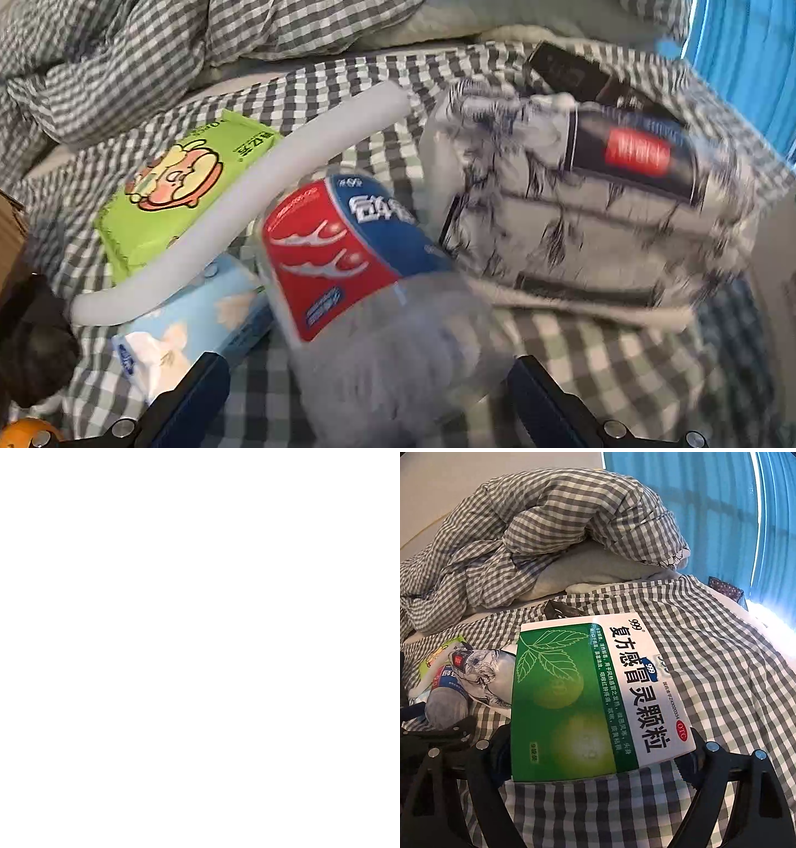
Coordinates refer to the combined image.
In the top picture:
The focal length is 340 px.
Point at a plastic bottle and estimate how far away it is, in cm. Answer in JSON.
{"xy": [359, 280], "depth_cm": 8.6}
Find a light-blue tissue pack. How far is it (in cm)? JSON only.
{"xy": [200, 325], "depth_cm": 12.6}
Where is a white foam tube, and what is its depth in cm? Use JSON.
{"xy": [249, 198], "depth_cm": 11.2}
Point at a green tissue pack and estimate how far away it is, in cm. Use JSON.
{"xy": [178, 192], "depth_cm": 17.0}
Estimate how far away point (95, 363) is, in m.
0.135
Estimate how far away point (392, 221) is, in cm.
10.0
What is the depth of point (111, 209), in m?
0.172
